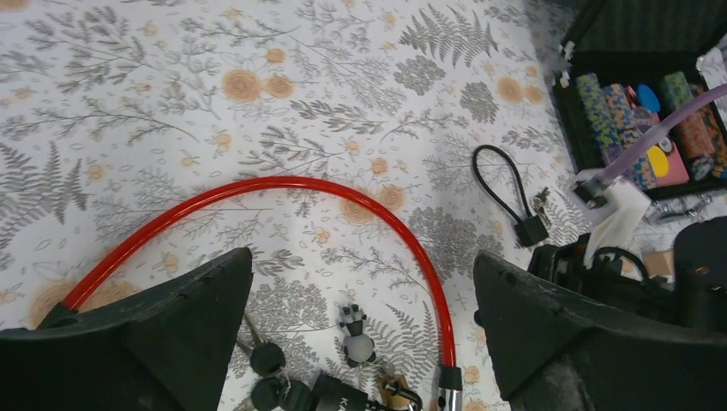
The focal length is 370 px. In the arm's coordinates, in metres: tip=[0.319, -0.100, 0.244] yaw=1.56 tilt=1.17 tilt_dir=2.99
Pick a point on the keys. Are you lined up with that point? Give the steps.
Keys: at (267, 360)
Going straight down, the gripper lands at: (290, 290)
Error right in the image: about -0.019 m
Error up in the image: about -0.063 m
Image right, in the arm's axes = (cos(yaw), sin(yaw)) = (cos(1.56), sin(1.56)) = (0.011, 1.000)
Image up, in the arm's axes = (-sin(yaw), cos(yaw)) = (-1.000, 0.011)
Move = error right * image right + error up * image up = -0.019 * (0.011, 1.000) + (-0.063) * (-1.000, 0.011) = (0.063, -0.020) m
New position = tip + move = (0.319, -0.100) + (0.063, -0.020) = (0.382, -0.120) m
Length of the move = sqrt(0.063^2 + (-0.020)^2) = 0.066 m
Lined up (within 0.02 m)? 0.066 >= 0.02, so no
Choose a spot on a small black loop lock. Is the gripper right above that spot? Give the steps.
Small black loop lock: at (530, 229)
Going straight down, the gripper lands at: (290, 290)
Error right in the image: about 0.281 m
Error up in the image: about 0.076 m
Image right, in the arm's axes = (cos(yaw), sin(yaw)) = (cos(1.56), sin(1.56)) = (0.011, 1.000)
Image up, in the arm's axes = (-sin(yaw), cos(yaw)) = (-1.000, 0.011)
Move = error right * image right + error up * image up = 0.281 * (0.011, 1.000) + 0.076 * (-1.000, 0.011) = (-0.073, 0.282) m
New position = tip + move = (0.319, -0.100) + (-0.073, 0.282) = (0.246, 0.182) m
Length of the move = sqrt((-0.073)^2 + 0.282^2) = 0.291 m
Lined up (within 0.02 m)? 0.291 >= 0.02, so no
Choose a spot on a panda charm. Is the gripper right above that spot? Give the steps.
Panda charm: at (356, 332)
Going straight down, the gripper lands at: (290, 290)
Error right in the image: about 0.064 m
Error up in the image: about -0.039 m
Image right, in the arm's axes = (cos(yaw), sin(yaw)) = (cos(1.56), sin(1.56)) = (0.011, 1.000)
Image up, in the arm's axes = (-sin(yaw), cos(yaw)) = (-1.000, 0.011)
Move = error right * image right + error up * image up = 0.064 * (0.011, 1.000) + (-0.039) * (-1.000, 0.011) = (0.040, 0.064) m
New position = tip + move = (0.319, -0.100) + (0.040, 0.064) = (0.359, -0.036) m
Length of the move = sqrt(0.040^2 + 0.064^2) = 0.075 m
Lined up (within 0.02 m)? 0.075 >= 0.02, so no
